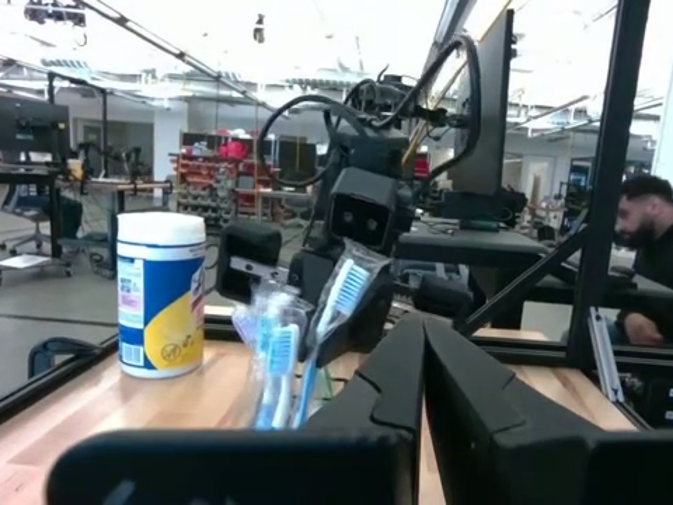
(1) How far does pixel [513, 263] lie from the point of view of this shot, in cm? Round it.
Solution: 108
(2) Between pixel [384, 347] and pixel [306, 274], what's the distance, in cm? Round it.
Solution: 24
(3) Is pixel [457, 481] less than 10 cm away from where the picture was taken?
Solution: yes
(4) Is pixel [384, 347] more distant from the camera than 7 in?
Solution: no
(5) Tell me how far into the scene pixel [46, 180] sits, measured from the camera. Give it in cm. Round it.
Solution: 387
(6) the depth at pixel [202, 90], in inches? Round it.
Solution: 201
